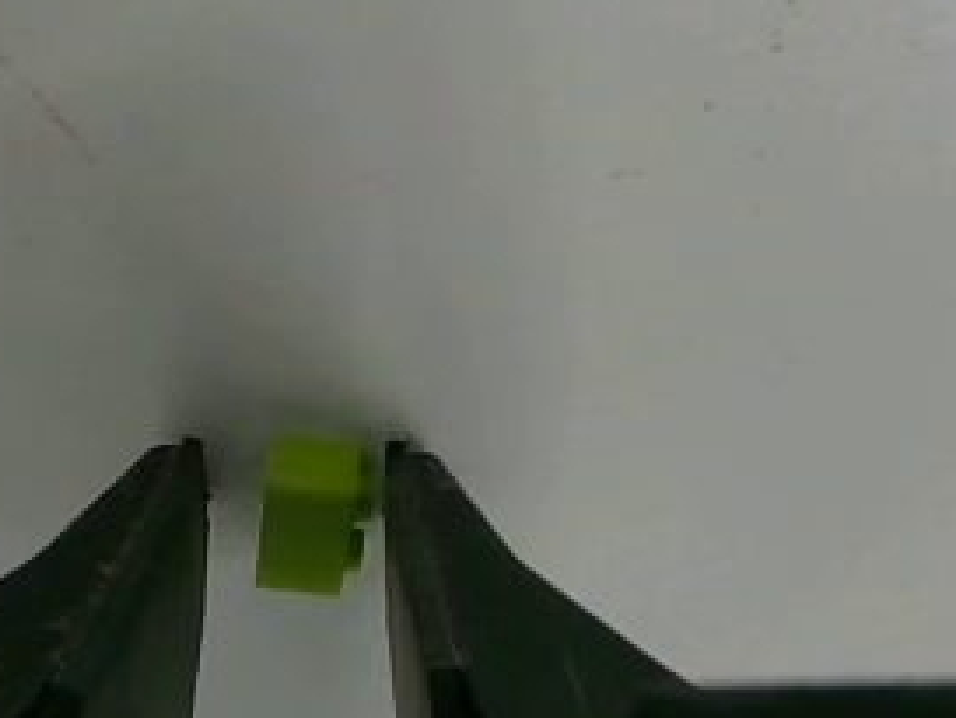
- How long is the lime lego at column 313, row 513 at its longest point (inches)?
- 0.7 inches
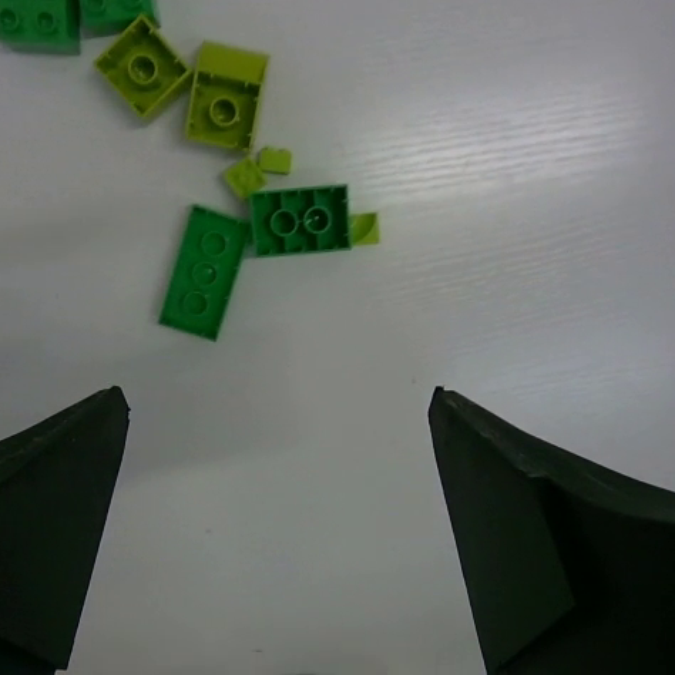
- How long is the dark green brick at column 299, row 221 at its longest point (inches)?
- 1.9 inches
